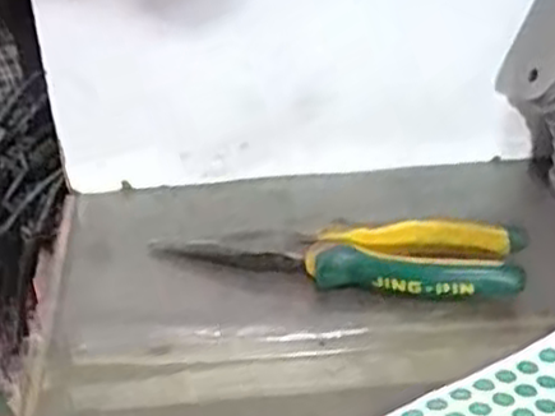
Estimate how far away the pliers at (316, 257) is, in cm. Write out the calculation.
Edges: (150, 247), (522, 247)
True size across the line of sight ~ 19.6 cm
Apparent size = 522 - 150 = 372 px
Focal length ~ 880 px
Distance = focal length * true size / apparent size = 880 * 19.6 / 372 = 46.4 cm
